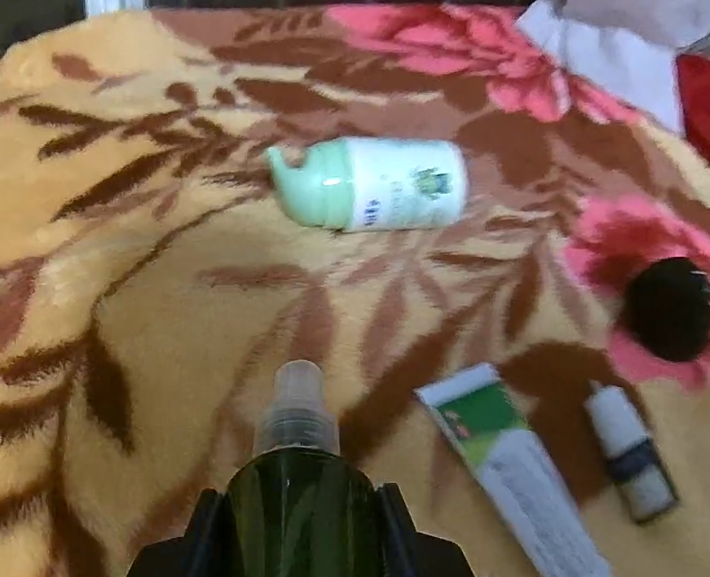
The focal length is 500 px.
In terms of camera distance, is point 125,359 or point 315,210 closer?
point 125,359

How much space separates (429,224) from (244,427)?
0.448ft

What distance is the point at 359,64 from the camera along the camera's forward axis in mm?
375

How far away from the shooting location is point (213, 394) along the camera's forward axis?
17.5cm

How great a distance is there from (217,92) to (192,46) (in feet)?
0.265

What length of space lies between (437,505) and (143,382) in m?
0.117

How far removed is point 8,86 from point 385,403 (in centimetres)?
35.3

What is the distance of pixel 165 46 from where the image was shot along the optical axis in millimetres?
340

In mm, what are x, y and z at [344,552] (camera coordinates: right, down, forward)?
(-1, 52, 89)

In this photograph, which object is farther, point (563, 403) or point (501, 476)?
point (563, 403)

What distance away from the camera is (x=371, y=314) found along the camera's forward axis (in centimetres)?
21.3

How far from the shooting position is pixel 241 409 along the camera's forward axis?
174mm

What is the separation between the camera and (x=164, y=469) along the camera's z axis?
0.153 metres

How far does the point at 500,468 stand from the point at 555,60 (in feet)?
1.460

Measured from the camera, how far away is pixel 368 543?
96 mm

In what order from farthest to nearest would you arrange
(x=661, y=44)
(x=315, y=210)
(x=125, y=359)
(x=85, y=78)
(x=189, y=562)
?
(x=661, y=44)
(x=85, y=78)
(x=315, y=210)
(x=125, y=359)
(x=189, y=562)

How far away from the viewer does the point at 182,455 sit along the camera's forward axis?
15.7cm

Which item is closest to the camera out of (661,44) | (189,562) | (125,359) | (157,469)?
(189,562)

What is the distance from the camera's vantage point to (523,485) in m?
0.167

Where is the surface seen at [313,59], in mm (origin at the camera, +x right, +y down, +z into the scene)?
(-28, -184, 370)

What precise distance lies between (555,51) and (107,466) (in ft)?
1.748

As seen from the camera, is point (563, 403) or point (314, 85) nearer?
point (563, 403)

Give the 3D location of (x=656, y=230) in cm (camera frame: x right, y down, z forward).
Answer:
(21.9, -5.2, 31.8)
